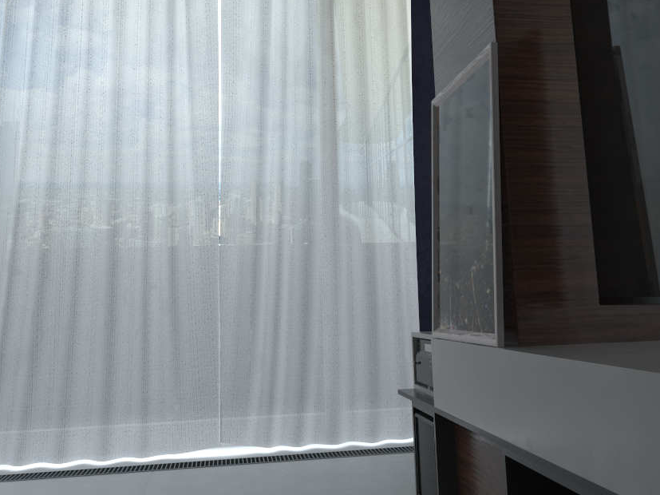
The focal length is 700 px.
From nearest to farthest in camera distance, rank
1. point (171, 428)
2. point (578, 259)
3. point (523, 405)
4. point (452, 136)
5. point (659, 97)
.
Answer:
point (659, 97) < point (523, 405) < point (578, 259) < point (452, 136) < point (171, 428)

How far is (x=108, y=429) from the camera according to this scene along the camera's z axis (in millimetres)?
3014

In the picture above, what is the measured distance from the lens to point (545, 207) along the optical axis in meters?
1.61

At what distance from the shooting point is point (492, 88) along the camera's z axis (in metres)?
1.60

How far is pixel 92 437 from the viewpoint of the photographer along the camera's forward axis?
3.05 m

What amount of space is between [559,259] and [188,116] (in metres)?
2.06

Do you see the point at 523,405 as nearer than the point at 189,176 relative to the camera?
Yes

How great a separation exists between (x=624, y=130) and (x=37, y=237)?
2506mm

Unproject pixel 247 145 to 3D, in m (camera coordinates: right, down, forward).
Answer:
(-0.38, -0.47, 3.25)

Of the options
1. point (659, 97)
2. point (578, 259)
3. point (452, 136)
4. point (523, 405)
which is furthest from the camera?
point (452, 136)

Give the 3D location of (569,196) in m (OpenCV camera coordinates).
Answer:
(0.56, -0.12, 1.62)

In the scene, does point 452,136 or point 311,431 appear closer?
point 452,136

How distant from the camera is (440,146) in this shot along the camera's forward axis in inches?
80.3

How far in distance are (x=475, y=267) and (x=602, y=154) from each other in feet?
1.39

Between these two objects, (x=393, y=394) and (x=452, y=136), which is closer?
(x=452, y=136)

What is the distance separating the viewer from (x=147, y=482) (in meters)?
2.67

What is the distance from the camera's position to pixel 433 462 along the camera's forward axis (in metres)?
2.08

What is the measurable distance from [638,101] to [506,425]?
71cm

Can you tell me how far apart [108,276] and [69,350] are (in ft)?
1.09

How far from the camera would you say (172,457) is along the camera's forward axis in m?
3.10

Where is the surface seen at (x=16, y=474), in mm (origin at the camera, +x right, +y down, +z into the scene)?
(-1202, 862, 2870)

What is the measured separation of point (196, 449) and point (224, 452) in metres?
0.13

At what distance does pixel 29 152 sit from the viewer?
3.07 m
